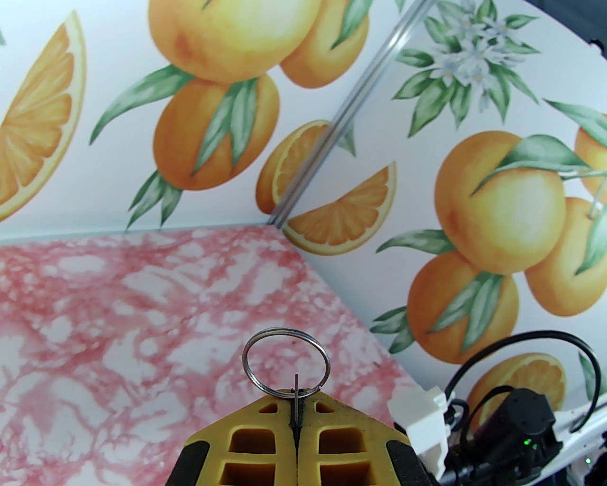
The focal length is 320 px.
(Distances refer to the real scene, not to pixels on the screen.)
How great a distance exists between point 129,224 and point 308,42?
0.490m

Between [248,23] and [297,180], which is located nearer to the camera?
[248,23]

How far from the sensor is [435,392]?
205 mm

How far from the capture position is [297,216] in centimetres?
87.2

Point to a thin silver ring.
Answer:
(284,331)

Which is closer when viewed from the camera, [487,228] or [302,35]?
[302,35]

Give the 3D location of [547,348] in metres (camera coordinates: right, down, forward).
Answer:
(0.555, 0.230, 0.500)

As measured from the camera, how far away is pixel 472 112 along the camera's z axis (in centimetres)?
57.2

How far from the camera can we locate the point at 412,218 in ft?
2.249

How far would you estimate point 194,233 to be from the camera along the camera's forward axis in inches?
25.55

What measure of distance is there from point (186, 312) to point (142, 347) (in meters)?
0.108

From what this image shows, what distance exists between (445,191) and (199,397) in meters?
0.610

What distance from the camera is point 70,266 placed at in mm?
403

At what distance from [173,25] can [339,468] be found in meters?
0.494

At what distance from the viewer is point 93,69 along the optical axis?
310 millimetres

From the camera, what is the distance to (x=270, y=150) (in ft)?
2.261

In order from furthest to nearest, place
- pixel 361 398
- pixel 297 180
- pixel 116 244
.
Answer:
pixel 297 180 > pixel 361 398 > pixel 116 244

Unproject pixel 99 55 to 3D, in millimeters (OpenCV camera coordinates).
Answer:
(-264, -253, 302)
